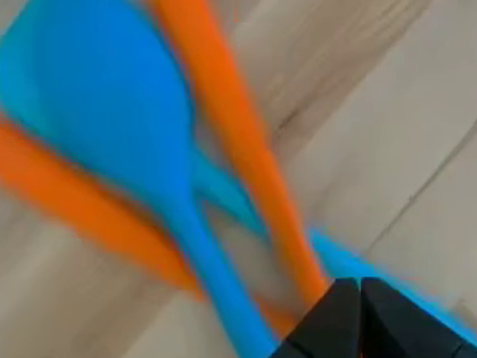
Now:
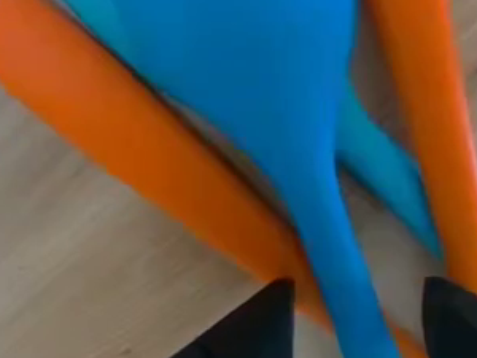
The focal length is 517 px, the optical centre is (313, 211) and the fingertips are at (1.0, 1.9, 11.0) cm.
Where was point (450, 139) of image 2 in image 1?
[266, 179]
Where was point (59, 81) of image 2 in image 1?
[19, 170]
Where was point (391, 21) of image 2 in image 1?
[215, 109]
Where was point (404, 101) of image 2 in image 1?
[233, 153]
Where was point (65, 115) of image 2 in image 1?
[25, 188]
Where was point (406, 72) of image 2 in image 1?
[230, 136]
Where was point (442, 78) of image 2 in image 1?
[252, 137]
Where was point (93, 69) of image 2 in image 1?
[40, 159]
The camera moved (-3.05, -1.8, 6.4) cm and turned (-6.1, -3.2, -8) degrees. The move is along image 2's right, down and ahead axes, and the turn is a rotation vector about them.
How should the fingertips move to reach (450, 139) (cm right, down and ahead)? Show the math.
Same point in image 1: (266, 179)
Lens distortion: small
With the camera's turn undone = (266, 179) rotated by (6.1, 3.2, 8) degrees = (303, 119)
Parallax in x = 303 − 450 = -147 px
Pixels from centre = 303 − 313 = -10 px
Depth = (focal length × move right − pixels from centre × move ahead) ÷ parallax = (517 × (-3.05) − (-10) × 6.4) ÷ (-147) = (-1576.85 − (-64)) ÷ (-147) = -1512.85 ÷ (-147) = 10.3 cm
Right of the camera = (x − centre x) × depth ÷ focal length = (450 − 313) × 10.3 ÷ 517 = 2.7 cm
Down from the camera = (y − centre y) × depth ÷ focal length = (139 − 211) × 10.3 ÷ 517 = -1.4 cm
From the fingertips = (right, down, depth) − fingertips = (2.7, -1.4, 10.3) − (1.0, 1.9, 11.0) = (1.7, -3.3, -0.7) cm
Between the fingers? no
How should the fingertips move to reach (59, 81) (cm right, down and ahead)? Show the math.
Same point in image 1: (19, 170)
Lens distortion: small
With the camera's turn undone = (19, 170) rotated by (6.1, 3.2, 8) degrees = (63, 78)
Parallax in x = 63 − 59 = 4 px, too small to triangulate
Depth by eye ≈ 9.2 cm
Right of the camera = (x − centre x) × depth ÷ focal length = (59 − 313) × 9.2 ÷ 517 = -4.5 cm
Down from the camera = (y − centre y) × depth ÷ focal length = (81 − 211) × 9.2 ÷ 517 = -2.3 cm
From the fingertips = (right, down, depth) − fingertips = (-4.5, -2.3, 9.2) − (1.0, 1.9, 11.0) = (-5.5, -4.2, -1.8) cm
Between the fingers? no
